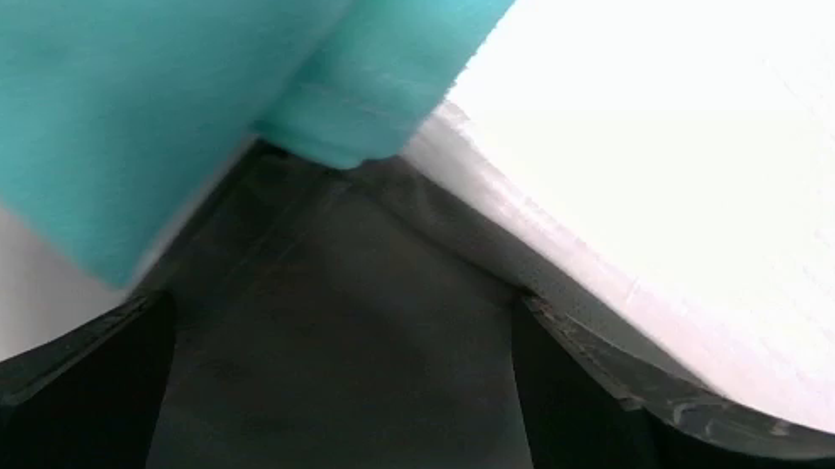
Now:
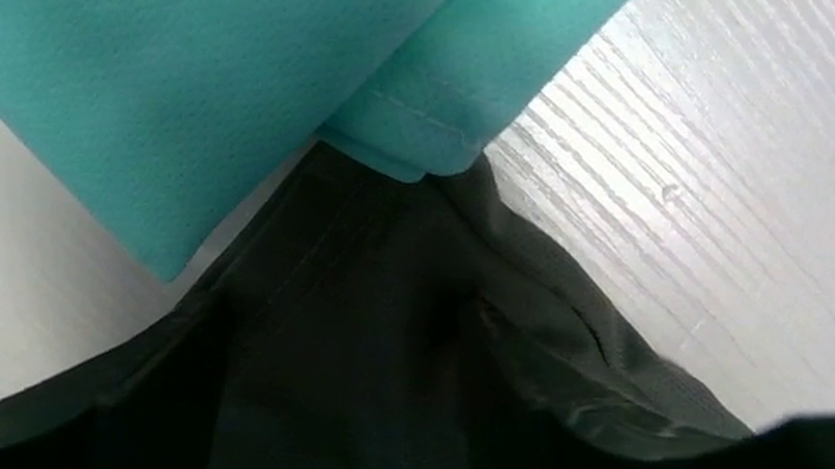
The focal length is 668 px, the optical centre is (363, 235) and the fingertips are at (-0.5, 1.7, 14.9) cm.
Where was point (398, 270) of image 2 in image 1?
[354, 256]
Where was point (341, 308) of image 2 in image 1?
[302, 300]
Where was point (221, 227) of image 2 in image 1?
[164, 229]
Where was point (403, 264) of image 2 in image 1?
[358, 250]
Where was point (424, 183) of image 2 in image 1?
[362, 168]
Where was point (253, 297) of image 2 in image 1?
[199, 294]
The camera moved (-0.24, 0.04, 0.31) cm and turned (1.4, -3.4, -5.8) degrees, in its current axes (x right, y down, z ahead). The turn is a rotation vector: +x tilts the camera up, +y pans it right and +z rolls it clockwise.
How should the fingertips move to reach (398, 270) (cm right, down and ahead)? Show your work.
Same point in image 1: (354, 256)
Lens distortion: small
Without the rotation = (354, 256) rotated by (-1.4, 3.4, 5.8) degrees = (391, 273)
Disparity in x = 391 - 398 = -7 px, too small to triangulate
Estimated depth ≈ 14.4 cm
Right of the camera = (x - centre x) × depth / focal length = (398 - 363) × 14.4 / 668 = 0.8 cm
Down from the camera = (y - centre y) × depth / focal length = (270 - 235) × 14.4 / 668 = 0.8 cm
Offset = (right, down, depth) - fingertips = (0.8, 0.8, 14.4) - (-0.5, 1.7, 14.9) = (1.3, -0.9, -0.5) cm
Between the fingers? yes
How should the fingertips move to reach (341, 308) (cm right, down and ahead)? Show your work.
Same point in image 1: (302, 300)
Lens distortion: small
Without the rotation = (302, 300) rotated by (-1.4, 3.4, 5.8) degrees = (335, 312)
Disparity in x = 335 - 341 = -6 px, too small to triangulate
Estimated depth ≈ 14.8 cm
Right of the camera = (x - centre x) × depth / focal length = (341 - 363) × 14.8 / 668 = -0.5 cm
Down from the camera = (y - centre y) × depth / focal length = (308 - 235) × 14.8 / 668 = 1.6 cm
Offset = (right, down, depth) - fingertips = (-0.5, 1.6, 14.8) - (-0.5, 1.7, 14.9) = (0.0, -0.1, -0.1) cm
Between the fingers? yes
